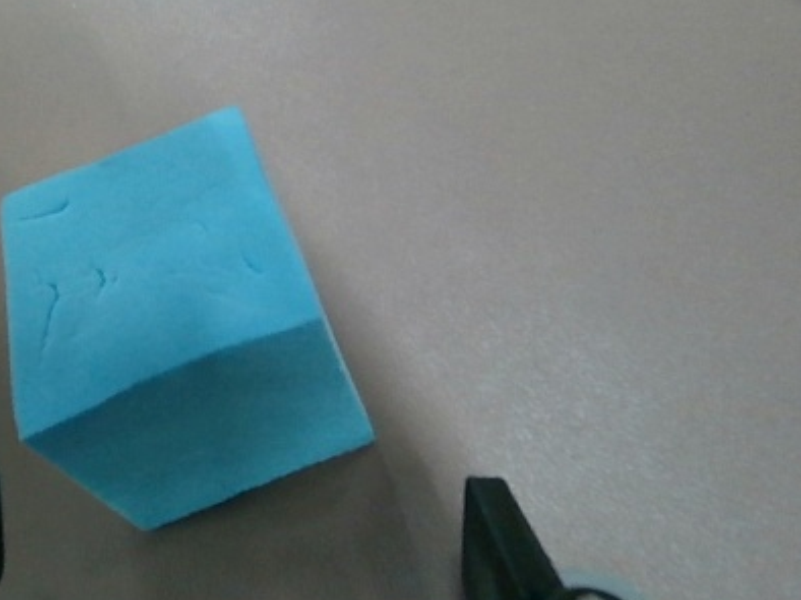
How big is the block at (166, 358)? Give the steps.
Real size ≈ 8.0 cm
Edges: (90, 166), (222, 499)
Apparent size = √((222 - 90)² + (499 - 166)²) = 358 px
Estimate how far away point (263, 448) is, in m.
0.168
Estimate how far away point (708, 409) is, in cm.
17.1
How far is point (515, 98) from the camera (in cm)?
23.8
